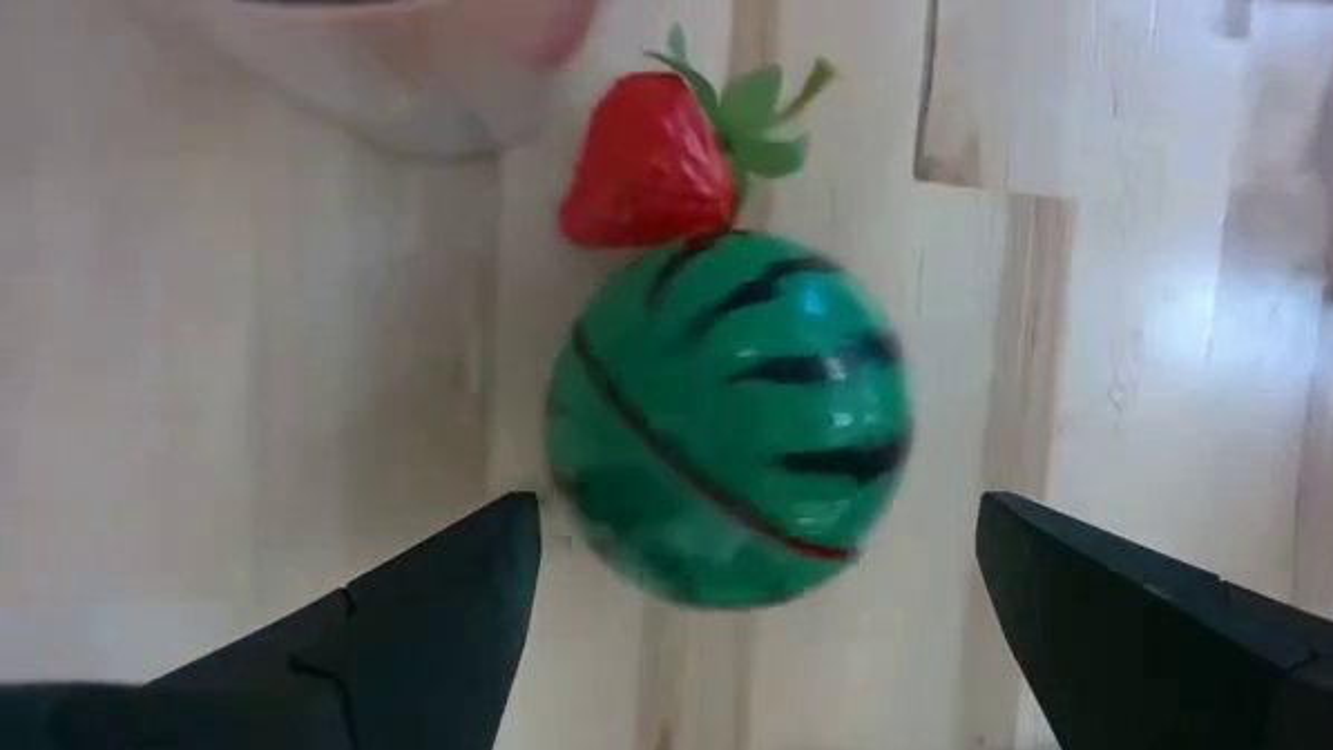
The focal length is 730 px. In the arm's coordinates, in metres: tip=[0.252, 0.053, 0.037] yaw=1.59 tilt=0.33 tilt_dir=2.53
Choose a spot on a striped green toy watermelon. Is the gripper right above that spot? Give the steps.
Striped green toy watermelon: pixel (731, 420)
Spot straight below the gripper: (782, 522)
Error right in the image ≈ -0.008 m
Error up in the image ≈ 0.016 m
Image right, in the arm's axes = (cos(yaw), sin(yaw)) = (cos(1.59), sin(1.59)) = (-0.019, 1.000)
Image up, in the arm's axes = (-sin(yaw), cos(yaw)) = (-1.000, -0.019)
Move = error right * image right + error up * image up = -0.008 * (-0.019, 1.000) + 0.016 * (-1.000, -0.019) = (-0.016, -0.008) m
Goal = tip + move = (0.252, 0.053) + (-0.016, -0.008) = (0.236, 0.045) m
Length of the move = sqrt((-0.016)^2 + (-0.008)^2) = 0.018 m
Lined up (within 0.02 m)? 0.018 < 0.02, so yes
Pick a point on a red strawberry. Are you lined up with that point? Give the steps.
Red strawberry: pixel (650, 166)
Spot straight below the gripper: (782, 522)
Error right in the image ≈ -0.016 m
Error up in the image ≈ 0.056 m
Image right, in the arm's axes = (cos(yaw), sin(yaw)) = (cos(1.59), sin(1.59)) = (-0.019, 1.000)
Image up, in the arm's axes = (-sin(yaw), cos(yaw)) = (-1.000, -0.019)
Move = error right * image right + error up * image up = -0.016 * (-0.019, 1.000) + 0.056 * (-1.000, -0.019) = (-0.056, -0.017) m
Goal = tip + move = (0.252, 0.053) + (-0.056, -0.017) = (0.196, 0.036) m
Length of the move = sqrt((-0.056)^2 + (-0.017)^2) = 0.059 m
Lined up (within 0.02 m)? 0.059 >= 0.02, so no
